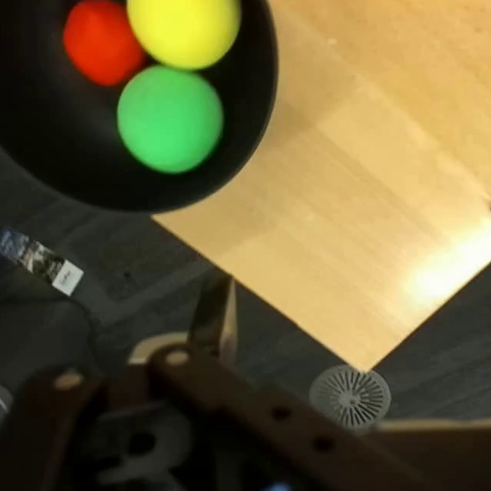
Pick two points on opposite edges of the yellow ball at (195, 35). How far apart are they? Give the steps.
Real span ≈ 5.4 cm
Edge pixels: (135, 35), (237, 35)
Span in the image = 237 - 135 = 102 px
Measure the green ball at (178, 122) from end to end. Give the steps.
Real span ≈ 6.0 cm
Edge pixels: (116, 109), (223, 132)
Span in the image = √((223 - 116)² + (132 - 109)²) = 109 px
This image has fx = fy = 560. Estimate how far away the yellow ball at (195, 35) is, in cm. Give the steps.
Depth = focal length · real span / span in the image = 560 · 5.4 / 102 = 29.6 cm
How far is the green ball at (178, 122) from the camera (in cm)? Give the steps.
Depth = focal length · real span / span in the image = 560 · 6.0 / 109 = 30.8 cm
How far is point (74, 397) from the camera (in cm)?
10.0
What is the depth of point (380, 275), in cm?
40.0
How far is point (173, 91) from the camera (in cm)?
31.0
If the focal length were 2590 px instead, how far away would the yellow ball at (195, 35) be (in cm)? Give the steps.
Depth = focal length · real span / span in the image = 2590 · 5.4 / 102 = 137.1 cm
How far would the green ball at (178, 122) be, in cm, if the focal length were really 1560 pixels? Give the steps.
Depth = focal length · real span / span in the image = 1560 · 6.0 / 109 = 85.9 cm
